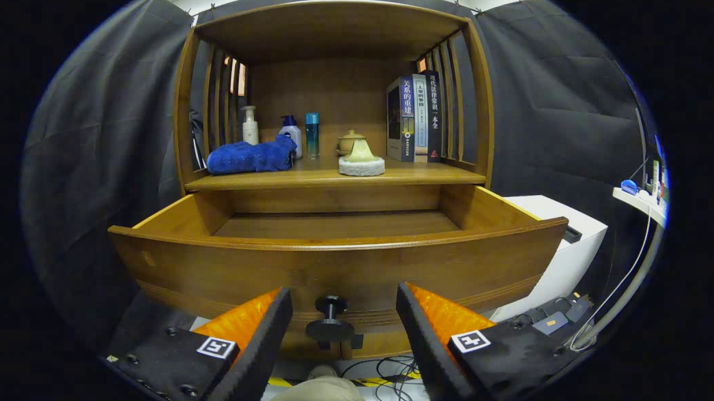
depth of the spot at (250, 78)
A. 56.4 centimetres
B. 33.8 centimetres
A
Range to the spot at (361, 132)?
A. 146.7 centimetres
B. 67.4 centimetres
B
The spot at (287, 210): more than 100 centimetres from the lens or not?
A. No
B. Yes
A
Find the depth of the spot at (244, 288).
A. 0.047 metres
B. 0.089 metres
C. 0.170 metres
C
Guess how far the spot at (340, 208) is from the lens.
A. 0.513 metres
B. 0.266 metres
A
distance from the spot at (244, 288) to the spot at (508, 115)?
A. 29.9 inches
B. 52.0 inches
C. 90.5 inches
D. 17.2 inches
B
